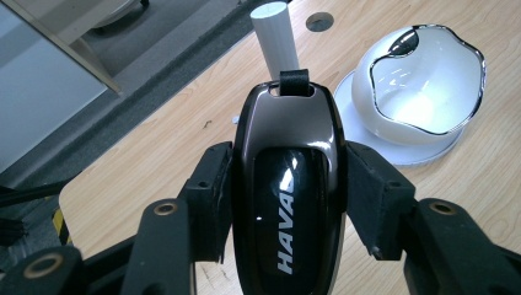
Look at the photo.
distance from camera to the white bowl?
34.2 centimetres.

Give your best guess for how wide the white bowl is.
13.6 centimetres.

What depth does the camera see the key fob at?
9.1 centimetres.

